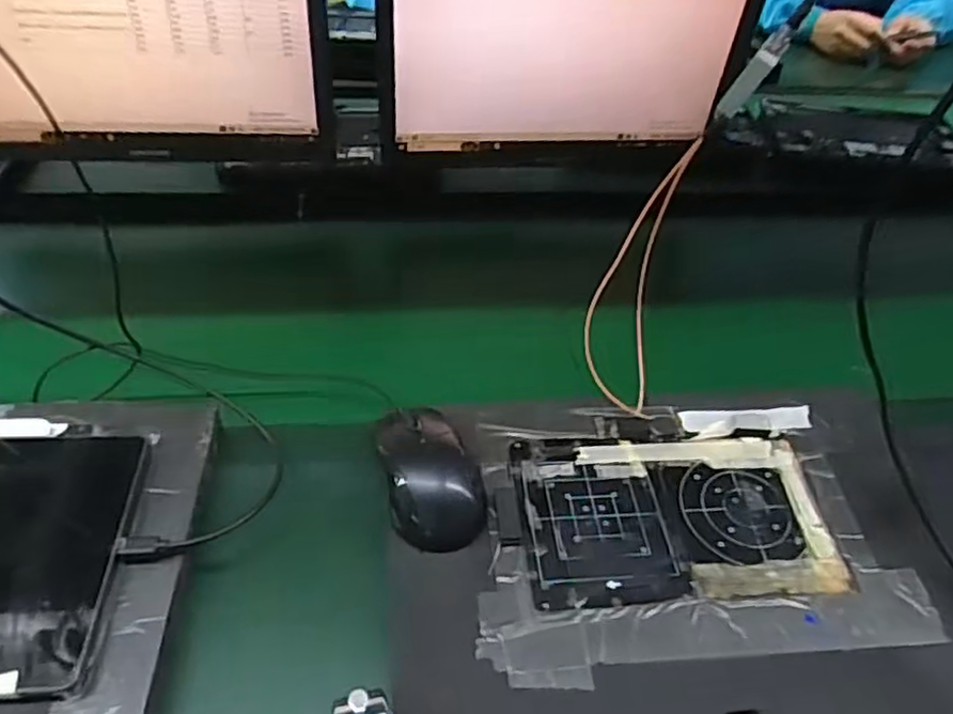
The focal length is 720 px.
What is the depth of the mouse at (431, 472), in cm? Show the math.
Opposite edges: (417, 407), (450, 551)
Real size ~ 10.2 cm
Size in pixels = sqrt((450 - 417)**2 + (551 - 407)**2) = 148 px
Depth = focal length * real size / size in pixels = 720 * 10.2 / 148 = 49.6 cm
